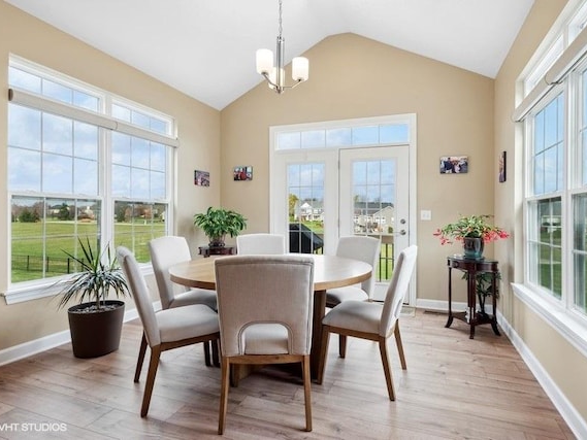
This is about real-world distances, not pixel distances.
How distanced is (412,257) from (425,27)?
2496 mm

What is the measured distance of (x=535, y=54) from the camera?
2411 millimetres

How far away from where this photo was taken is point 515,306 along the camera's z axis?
2.90 m

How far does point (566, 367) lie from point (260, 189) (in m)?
3.75

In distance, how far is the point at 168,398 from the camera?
2.12 m

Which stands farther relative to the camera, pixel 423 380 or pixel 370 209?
pixel 370 209

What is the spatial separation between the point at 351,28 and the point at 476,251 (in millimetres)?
2931

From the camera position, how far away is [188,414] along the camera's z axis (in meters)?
1.95

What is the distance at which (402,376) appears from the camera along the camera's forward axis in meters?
2.33

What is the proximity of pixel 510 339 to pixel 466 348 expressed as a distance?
0.48 m

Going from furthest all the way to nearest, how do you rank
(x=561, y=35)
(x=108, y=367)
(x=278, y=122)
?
(x=278, y=122), (x=108, y=367), (x=561, y=35)

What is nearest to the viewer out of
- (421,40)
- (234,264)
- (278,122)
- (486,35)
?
(234,264)

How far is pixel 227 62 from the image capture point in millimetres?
4127

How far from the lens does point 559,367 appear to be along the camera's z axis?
195 centimetres

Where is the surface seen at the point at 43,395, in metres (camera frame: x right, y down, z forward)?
(-1.52, 1.07, 2.20)

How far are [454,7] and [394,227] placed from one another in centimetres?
227

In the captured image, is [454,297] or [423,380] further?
[454,297]

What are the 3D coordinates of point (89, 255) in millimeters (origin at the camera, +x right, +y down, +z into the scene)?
(-1898, 327, 3348)

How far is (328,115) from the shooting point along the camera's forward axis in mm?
4395

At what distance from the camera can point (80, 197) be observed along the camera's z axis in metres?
3.28

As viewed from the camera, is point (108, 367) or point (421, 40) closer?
point (108, 367)

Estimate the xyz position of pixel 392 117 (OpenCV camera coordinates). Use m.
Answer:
(1.18, -1.21, 4.10)

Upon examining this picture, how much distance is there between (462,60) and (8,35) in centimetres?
401
